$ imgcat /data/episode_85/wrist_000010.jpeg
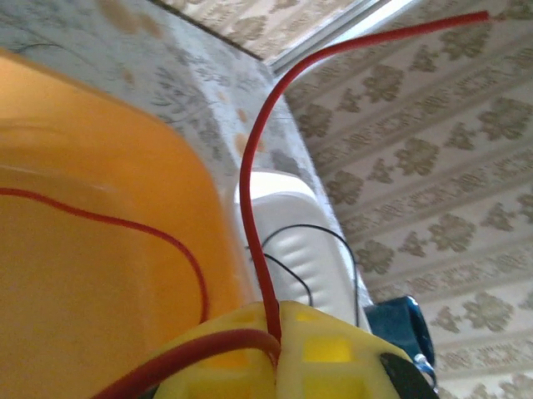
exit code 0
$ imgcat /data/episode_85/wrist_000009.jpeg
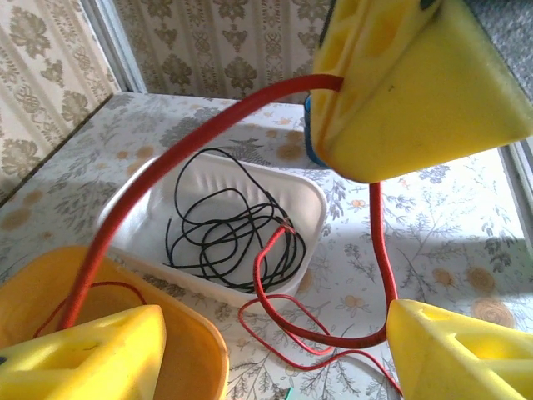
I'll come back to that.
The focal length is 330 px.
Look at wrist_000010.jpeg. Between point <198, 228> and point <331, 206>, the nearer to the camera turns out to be point <198, 228>.
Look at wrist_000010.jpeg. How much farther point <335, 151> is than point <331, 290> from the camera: 11.2 inches.
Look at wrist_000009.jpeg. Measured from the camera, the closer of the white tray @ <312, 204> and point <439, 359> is point <439, 359>.
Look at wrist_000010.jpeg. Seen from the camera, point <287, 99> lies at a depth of 25.4 inches.
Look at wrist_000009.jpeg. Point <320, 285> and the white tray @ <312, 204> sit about 3.6 inches from each other.
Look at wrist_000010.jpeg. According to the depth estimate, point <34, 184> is 6.5 inches from the camera.
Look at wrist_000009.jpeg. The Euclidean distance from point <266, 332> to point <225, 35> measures 20.3 inches.
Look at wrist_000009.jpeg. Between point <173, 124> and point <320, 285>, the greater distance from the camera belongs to point <173, 124>.
